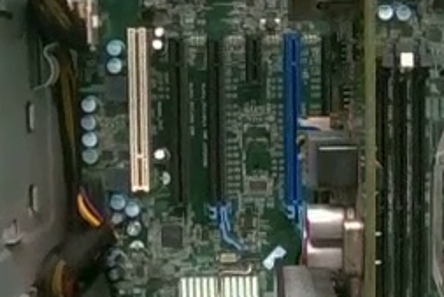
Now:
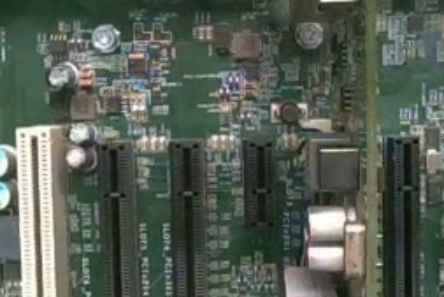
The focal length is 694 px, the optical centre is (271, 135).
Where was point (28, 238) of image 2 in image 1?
[133, 87]
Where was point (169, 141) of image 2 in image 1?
[206, 38]
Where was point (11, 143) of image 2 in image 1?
[122, 37]
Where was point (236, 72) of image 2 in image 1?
[241, 2]
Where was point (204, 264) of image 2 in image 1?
[224, 106]
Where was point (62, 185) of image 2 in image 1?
[149, 61]
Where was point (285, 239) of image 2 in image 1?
[267, 92]
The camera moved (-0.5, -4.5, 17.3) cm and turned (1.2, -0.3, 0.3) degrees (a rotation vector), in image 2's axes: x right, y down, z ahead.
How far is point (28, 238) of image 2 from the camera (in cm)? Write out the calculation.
Match in image 1: (133, 87)
Lens distortion: small
Corrected for the turn = (133, 87) rotated by (-1.2, 0.3, -0.3) degrees = (137, 102)
Disparity in y = 102 - 238 = -136 px
Pixels from centre = 102 - 135 = -33 px
Depth = (focal length * move down - pixels from centre * move ahead) / disparity = (694 * (-4.5) - (-33) * 17.3) / (-136) = (-3123 - (-570.9)) / (-136) = -2552.1 / (-136) = 18.8 cm
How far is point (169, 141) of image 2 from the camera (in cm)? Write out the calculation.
Match in image 1: (206, 38)
Lens distortion: small
Corrected for the turn = (206, 38) rotated by (-1.2, 0.3, -0.3) degrees = (209, 53)
Disparity in y = 53 - 141 = -88 px
Pixels from centre = 53 - 135 = -82 px
Depth = (focal length * move down - pixels from centre * move ahead) / disparity = (694 * (-4.5) - (-82) * 17.3) / (-88) = (-3123 - (-1418.6)) / (-88) = -1704.4 / (-88) = 19.4 cm
